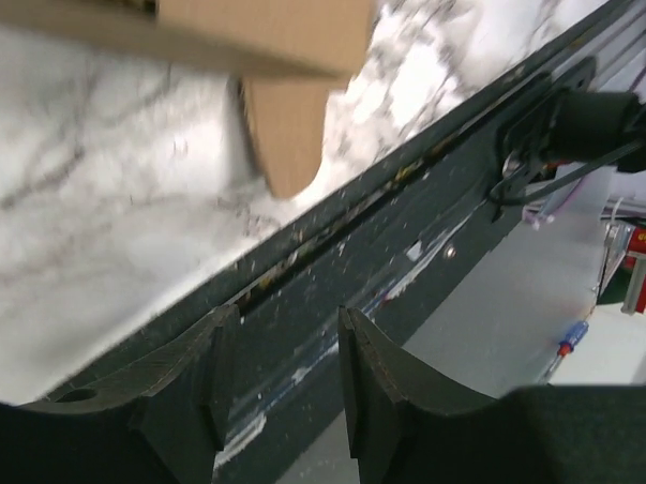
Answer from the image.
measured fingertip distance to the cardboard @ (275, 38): 0.088 metres
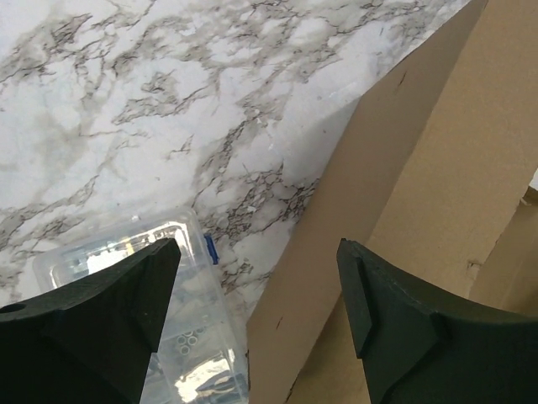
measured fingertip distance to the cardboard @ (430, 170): 0.088 metres
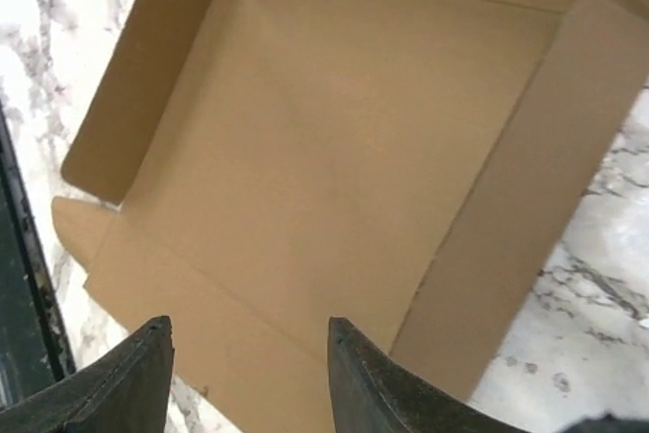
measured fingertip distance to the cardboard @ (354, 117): 0.165 metres
